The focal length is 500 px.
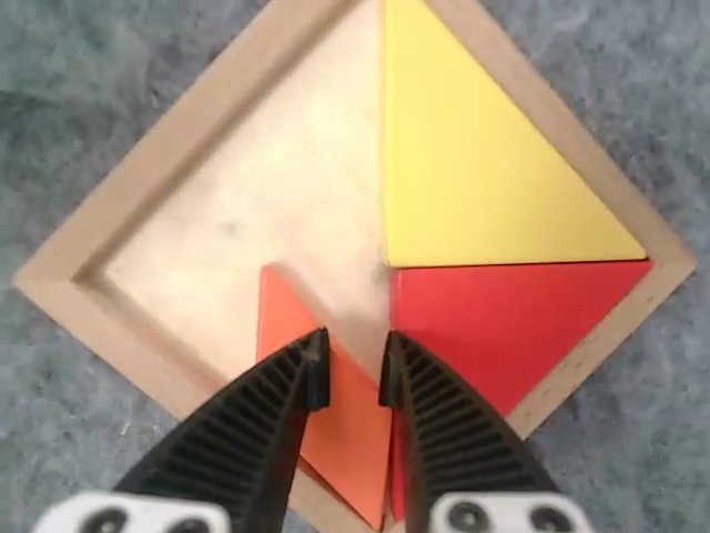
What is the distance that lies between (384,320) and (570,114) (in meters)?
0.071

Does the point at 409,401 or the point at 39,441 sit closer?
the point at 409,401

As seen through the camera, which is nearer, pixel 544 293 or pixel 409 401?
pixel 409 401

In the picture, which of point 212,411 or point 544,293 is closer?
point 212,411

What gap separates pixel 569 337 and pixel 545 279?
0.017m

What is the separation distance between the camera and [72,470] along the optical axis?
0.134m

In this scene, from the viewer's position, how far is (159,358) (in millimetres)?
125

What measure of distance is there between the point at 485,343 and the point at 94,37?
0.123 meters

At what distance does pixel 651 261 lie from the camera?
13.4 cm

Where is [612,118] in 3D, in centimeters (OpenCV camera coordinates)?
(7.2, -3.9, 13.8)

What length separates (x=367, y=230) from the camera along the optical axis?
0.131m

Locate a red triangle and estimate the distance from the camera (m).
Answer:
[499,322], 0.131 m

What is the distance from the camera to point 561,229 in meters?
0.130

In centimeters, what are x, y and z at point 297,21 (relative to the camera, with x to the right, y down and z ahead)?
(-1.2, -5.6, 11.9)

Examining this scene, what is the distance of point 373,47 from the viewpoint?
0.125 m

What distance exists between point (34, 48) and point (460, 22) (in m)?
0.103

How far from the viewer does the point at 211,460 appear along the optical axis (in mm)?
84

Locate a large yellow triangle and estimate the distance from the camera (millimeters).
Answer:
(477, 167), 126 millimeters

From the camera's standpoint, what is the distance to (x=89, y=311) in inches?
4.80

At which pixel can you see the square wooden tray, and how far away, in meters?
(145,200), 0.121 meters
